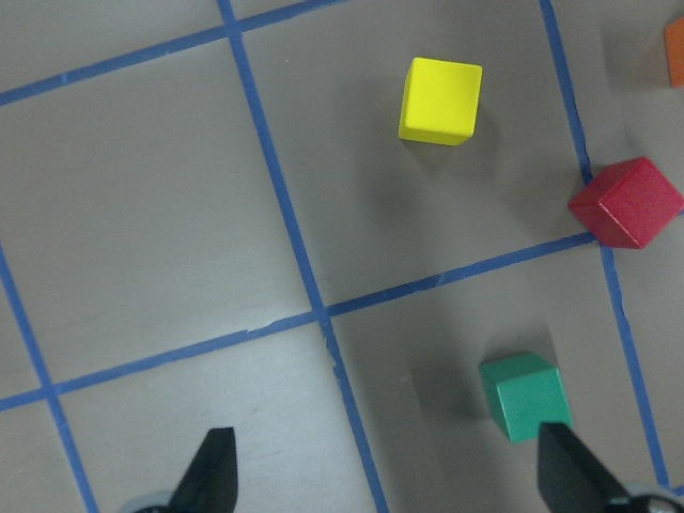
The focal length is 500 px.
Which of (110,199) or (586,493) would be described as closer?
(586,493)

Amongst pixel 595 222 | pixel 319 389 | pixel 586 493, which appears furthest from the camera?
pixel 319 389

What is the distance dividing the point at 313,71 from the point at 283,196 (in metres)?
0.102

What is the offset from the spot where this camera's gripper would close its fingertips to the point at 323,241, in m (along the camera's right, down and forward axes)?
(-0.030, -0.072, 0.246)

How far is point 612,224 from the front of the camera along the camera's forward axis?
36.4cm

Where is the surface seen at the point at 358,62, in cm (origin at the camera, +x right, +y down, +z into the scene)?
(1.1, -15.6, 39.5)

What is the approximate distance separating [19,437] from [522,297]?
1.440 feet

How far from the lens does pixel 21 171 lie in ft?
1.311

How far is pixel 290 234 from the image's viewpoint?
15.98 inches

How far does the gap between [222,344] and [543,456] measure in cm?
31.4

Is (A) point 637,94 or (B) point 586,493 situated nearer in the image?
(B) point 586,493

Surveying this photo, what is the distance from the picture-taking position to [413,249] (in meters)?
0.408

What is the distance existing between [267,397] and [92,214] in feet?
0.682

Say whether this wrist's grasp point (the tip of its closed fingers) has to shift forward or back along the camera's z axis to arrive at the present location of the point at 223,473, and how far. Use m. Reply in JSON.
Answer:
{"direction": "back", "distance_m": 0.029}

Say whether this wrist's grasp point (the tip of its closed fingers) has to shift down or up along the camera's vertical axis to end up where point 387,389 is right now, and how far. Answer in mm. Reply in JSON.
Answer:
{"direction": "down", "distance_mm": 53}

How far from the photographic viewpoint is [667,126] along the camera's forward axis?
1.319 feet

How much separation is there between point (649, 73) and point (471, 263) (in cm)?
20.9

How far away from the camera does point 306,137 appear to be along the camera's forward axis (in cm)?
40.0

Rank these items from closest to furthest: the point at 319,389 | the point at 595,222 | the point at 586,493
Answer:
the point at 586,493 < the point at 595,222 < the point at 319,389

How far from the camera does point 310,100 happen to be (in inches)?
15.64

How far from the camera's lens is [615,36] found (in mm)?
395

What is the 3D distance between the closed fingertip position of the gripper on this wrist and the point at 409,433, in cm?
27.9

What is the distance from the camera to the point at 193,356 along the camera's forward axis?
0.413 metres

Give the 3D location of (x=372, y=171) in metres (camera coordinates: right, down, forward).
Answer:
(0.022, -0.071, 0.402)

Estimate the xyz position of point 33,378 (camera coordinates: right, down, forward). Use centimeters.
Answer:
(-26.0, 10.1, 41.3)

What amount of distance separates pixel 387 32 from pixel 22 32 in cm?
28.9
